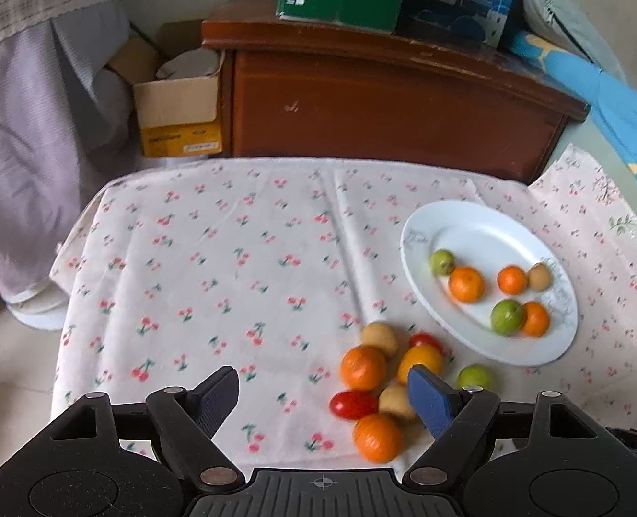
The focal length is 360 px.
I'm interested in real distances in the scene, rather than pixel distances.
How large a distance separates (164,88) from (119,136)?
4.04 inches

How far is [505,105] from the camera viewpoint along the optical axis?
1.227 feet

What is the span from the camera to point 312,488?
2.16 inches

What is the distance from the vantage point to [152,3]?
1.736 feet

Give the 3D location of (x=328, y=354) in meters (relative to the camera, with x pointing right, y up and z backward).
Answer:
(0.007, -0.069, -0.249)

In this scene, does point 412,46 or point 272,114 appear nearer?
point 412,46

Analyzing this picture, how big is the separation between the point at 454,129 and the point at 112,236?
0.399 meters

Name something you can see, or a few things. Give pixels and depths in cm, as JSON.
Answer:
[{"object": "cardboard box", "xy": [177, 107], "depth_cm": 45.1}, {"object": "brown wooden cabinet", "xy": [382, 98], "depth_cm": 36.4}, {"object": "white oval plate", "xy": [477, 228], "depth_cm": 36.8}, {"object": "cherry-print cloth", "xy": [228, 261], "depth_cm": 29.8}]

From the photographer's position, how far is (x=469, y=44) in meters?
0.409

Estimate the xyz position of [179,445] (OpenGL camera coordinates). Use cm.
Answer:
(-3.1, -4.1, -6.7)

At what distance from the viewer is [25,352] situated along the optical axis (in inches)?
19.75

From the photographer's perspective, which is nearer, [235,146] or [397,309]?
[397,309]

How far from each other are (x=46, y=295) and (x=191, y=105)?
0.408m

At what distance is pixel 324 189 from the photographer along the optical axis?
0.380 m

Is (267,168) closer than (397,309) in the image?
No

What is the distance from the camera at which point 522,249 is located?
1.171 ft

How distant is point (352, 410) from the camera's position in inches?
8.17

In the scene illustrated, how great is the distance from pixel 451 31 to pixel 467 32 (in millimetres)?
27
